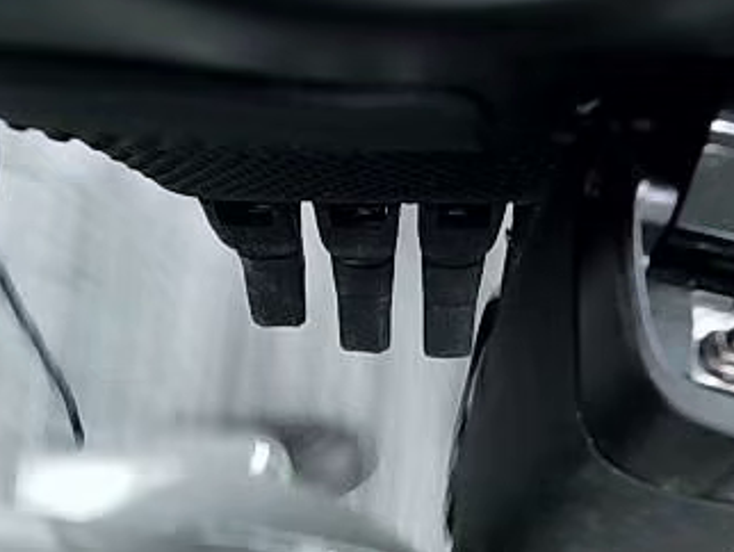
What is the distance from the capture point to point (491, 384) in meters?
0.074

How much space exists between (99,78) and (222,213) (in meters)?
0.063

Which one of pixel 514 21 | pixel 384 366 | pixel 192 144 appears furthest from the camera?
pixel 384 366

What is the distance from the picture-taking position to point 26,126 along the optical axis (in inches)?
2.71

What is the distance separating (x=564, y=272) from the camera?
6.1 centimetres

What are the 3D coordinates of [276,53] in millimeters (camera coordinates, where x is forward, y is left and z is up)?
(55, 7, 17)

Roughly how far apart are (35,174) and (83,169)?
35mm

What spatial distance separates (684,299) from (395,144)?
29 mm

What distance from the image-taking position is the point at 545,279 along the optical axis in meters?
0.063

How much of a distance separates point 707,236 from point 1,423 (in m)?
0.569

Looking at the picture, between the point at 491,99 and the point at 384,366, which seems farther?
the point at 384,366

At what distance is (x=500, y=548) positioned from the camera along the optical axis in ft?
0.253

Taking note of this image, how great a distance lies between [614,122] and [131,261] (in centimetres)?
55.1

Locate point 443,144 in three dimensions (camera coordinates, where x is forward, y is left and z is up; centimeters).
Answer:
(6.5, -0.7, 1.2)

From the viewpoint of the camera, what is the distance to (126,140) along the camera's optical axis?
7.1cm

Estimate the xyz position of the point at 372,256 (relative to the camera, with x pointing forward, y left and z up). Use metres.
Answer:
(0.156, -0.001, 0.004)

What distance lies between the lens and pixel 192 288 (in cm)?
57.6

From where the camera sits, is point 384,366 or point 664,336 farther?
point 384,366

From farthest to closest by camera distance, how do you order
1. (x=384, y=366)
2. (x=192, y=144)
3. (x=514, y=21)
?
(x=384, y=366), (x=192, y=144), (x=514, y=21)

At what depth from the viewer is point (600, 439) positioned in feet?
0.190

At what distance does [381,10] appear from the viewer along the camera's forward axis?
5.1 cm

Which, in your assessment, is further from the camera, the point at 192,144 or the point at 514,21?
the point at 192,144

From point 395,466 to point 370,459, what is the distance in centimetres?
2.3
